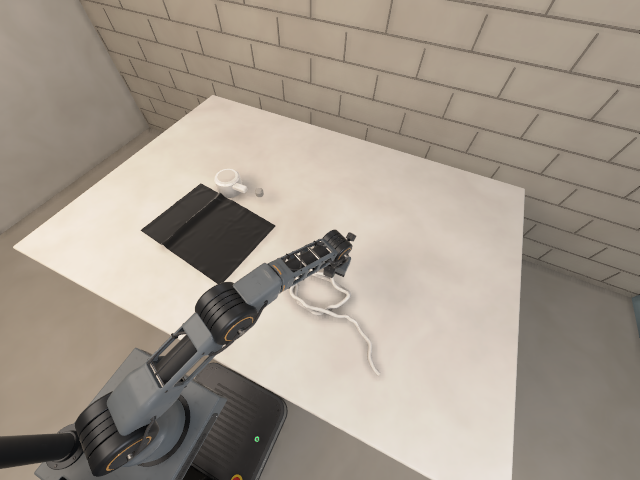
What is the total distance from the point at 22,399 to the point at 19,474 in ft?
1.132

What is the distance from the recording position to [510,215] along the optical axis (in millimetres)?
1248

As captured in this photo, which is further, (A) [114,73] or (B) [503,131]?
(A) [114,73]

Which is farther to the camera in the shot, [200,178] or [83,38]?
[83,38]

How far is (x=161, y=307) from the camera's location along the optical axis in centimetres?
96.6

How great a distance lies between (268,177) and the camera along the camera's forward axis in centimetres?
134.4

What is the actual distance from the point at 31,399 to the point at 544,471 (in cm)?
263.9

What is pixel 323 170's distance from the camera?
4.535 ft

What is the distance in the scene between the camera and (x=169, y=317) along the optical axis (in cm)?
94.7

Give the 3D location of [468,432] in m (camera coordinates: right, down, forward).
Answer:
(0.431, 0.559, 0.785)

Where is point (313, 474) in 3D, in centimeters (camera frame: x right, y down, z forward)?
(-3.1, 112.0, 129.2)

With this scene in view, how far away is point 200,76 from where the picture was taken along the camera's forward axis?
6.459 feet

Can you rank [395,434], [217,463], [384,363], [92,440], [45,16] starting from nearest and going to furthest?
1. [92,440]
2. [395,434]
3. [384,363]
4. [217,463]
5. [45,16]

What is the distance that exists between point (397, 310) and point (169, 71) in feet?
7.747

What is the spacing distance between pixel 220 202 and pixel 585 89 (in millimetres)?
1653

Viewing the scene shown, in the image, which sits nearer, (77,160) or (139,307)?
(139,307)

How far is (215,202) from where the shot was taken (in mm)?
1222

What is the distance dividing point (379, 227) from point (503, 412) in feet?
2.445

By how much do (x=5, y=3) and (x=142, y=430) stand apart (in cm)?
260.9

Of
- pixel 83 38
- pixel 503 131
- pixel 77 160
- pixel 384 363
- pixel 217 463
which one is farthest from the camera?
pixel 77 160

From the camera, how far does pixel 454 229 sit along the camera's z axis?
119.4cm

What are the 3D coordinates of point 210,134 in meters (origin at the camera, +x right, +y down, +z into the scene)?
(-0.616, -0.594, 1.521)

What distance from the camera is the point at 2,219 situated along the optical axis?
1.970m
